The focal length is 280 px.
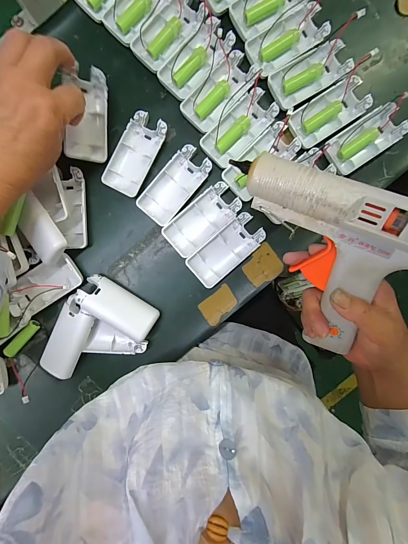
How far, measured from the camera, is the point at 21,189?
25.8 cm

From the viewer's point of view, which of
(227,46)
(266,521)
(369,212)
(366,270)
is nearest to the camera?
(266,521)

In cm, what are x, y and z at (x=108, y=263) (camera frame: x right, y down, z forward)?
(-11.7, -1.1, 34.8)

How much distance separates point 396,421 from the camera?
29.8cm

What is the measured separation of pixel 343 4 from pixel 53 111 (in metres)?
0.349

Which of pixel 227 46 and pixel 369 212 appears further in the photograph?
pixel 227 46

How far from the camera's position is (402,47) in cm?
33.0

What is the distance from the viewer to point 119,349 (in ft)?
1.122

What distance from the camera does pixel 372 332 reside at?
25.3 centimetres

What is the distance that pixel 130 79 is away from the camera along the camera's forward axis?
1.111 feet

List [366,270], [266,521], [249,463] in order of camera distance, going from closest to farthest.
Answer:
1. [266,521]
2. [249,463]
3. [366,270]

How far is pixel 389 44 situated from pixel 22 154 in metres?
0.419

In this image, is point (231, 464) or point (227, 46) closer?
point (231, 464)

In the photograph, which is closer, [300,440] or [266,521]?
[266,521]

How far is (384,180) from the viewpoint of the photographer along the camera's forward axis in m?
0.335

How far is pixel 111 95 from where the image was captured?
0.339 m

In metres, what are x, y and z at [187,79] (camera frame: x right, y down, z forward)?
(-0.020, -0.225, 0.328)

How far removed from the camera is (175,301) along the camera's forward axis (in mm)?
351

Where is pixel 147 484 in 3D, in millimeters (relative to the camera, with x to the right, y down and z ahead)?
(-34, 128, 169)

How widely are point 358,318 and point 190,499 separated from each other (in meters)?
0.191

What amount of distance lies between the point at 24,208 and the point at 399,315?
0.396 m

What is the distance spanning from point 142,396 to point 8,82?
28.4 cm

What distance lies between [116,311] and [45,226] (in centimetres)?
11.9
